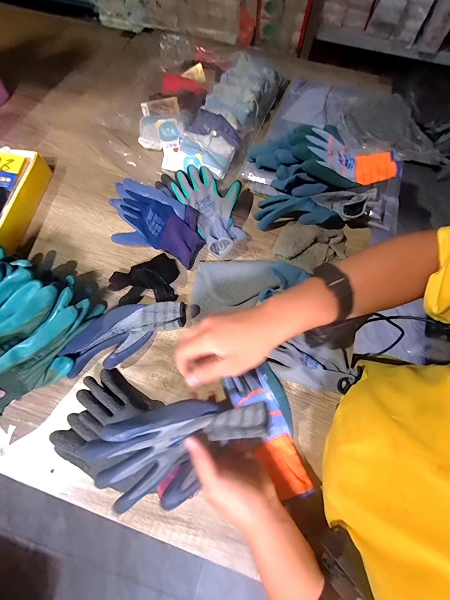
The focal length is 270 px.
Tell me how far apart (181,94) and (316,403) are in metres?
0.726

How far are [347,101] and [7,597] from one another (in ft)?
6.790

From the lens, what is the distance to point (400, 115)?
2.168 feet

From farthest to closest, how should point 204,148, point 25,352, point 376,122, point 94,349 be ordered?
1. point 376,122
2. point 204,148
3. point 94,349
4. point 25,352

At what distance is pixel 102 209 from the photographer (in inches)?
22.78

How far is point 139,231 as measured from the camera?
1.753 ft

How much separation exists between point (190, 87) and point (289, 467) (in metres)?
0.861

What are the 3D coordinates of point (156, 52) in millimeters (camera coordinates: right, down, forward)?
(-196, -708, 762)

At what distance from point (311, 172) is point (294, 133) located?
0.074 metres

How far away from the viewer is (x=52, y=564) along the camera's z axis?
1108 mm

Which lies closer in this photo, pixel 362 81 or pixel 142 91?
pixel 142 91

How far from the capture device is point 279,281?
48.4cm

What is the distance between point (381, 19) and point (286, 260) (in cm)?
158.9

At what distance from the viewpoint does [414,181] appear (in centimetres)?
190.4

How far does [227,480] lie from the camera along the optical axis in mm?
287

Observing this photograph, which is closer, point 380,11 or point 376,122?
point 376,122

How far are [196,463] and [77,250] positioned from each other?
0.458 m

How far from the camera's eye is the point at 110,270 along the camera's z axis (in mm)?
525

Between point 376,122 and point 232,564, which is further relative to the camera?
point 376,122

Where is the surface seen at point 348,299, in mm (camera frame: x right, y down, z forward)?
(149, -1, 322)

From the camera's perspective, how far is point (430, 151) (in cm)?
181.2

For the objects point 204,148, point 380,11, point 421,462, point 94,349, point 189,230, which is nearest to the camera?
point 421,462

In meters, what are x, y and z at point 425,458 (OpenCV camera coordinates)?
(0.174, 0.137, 0.231)
